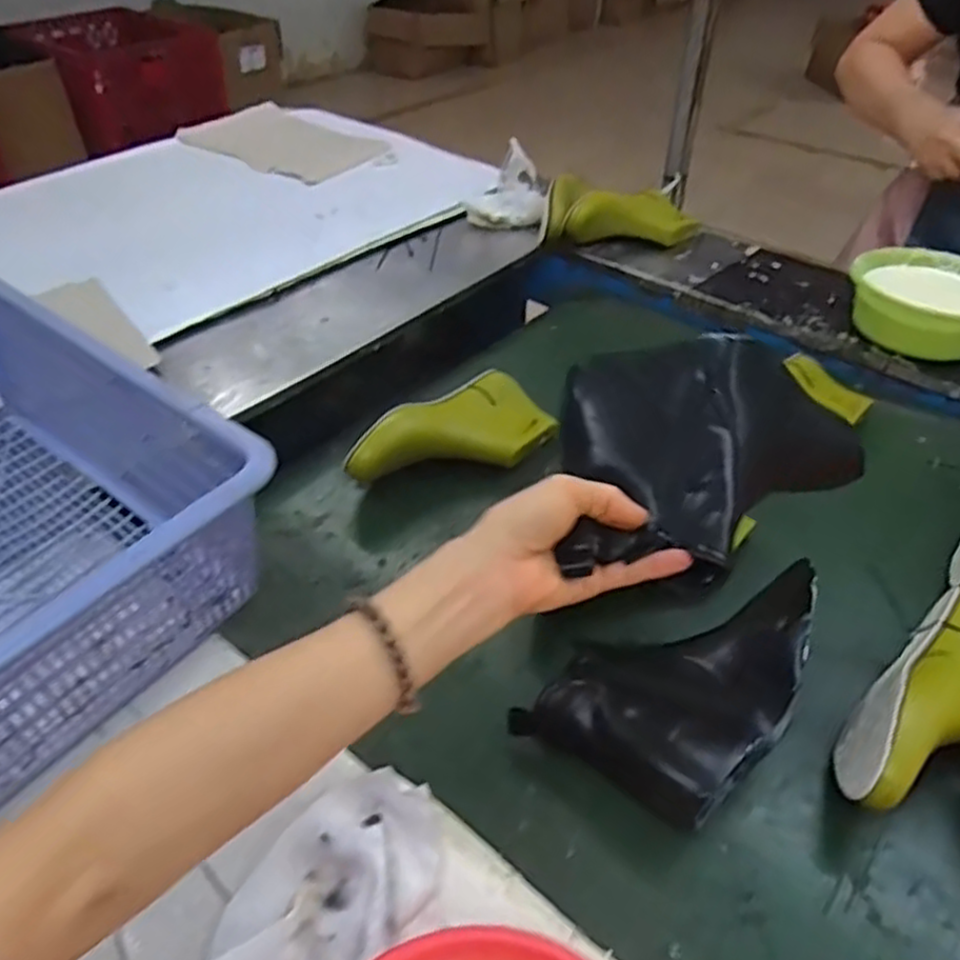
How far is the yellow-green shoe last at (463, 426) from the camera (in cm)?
78.3
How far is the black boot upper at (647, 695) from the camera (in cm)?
56.6
